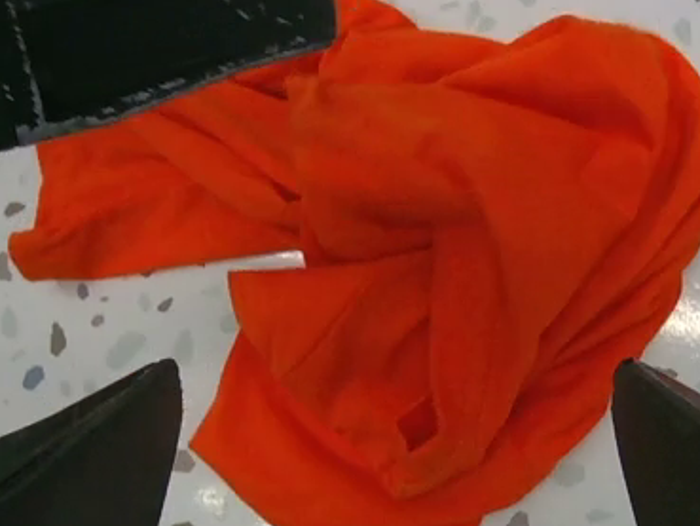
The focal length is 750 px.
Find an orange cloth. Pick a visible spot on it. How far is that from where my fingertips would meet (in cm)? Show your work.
Where the fingertips would meet: at (395, 382), depth ≈ 14.9 cm
Orange cloth: at (497, 209), depth ≈ 30.0 cm
Forward = object depth − fingertip depth = 30.0 − 14.9 = 15.1 cm
Right of the fingertips ≈ 4.0 cm
Down from the fingertips ≈ -5.1 cm
Total distance = √(forward² + right² + down²) = √(15.1² + 4.0² + (-5.1)²) = 16.4 cm
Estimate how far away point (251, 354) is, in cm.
38.1
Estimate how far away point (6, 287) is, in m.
0.44
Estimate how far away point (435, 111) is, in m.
0.31
